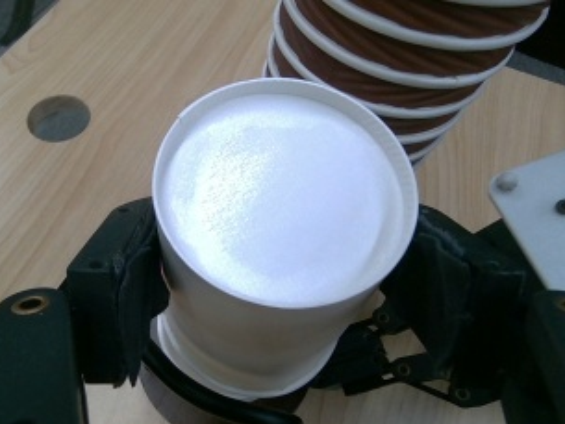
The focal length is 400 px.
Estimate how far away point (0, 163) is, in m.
0.30
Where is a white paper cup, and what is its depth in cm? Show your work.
Location: (284, 187)
Opposite edges: (158, 158), (362, 301)
Apparent size = sqrt((362 - 158)^2 + (301 - 158)^2) = 249 px
Actual size ≈ 5.1 cm
Distance = focal length * actual size / apparent size = 400 * 5.1 / 249 = 8.2 cm
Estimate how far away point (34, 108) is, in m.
0.33
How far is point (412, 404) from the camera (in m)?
0.24
